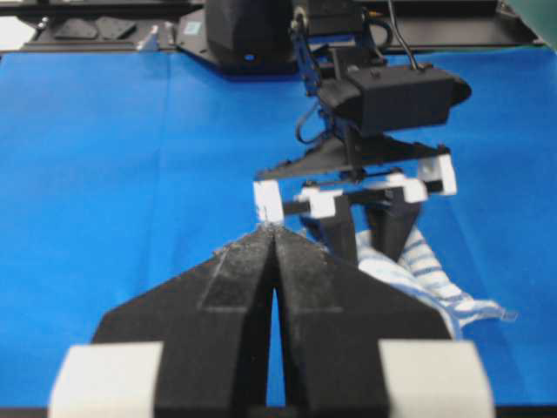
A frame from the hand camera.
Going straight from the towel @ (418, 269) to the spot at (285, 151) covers 8.0 inches.
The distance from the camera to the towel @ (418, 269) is 17.3 inches.
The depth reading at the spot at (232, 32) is 27.1 inches.
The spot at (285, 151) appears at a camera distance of 22.8 inches.
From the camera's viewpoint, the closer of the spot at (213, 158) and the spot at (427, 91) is the spot at (427, 91).
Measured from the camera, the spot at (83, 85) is 26.4 inches away.
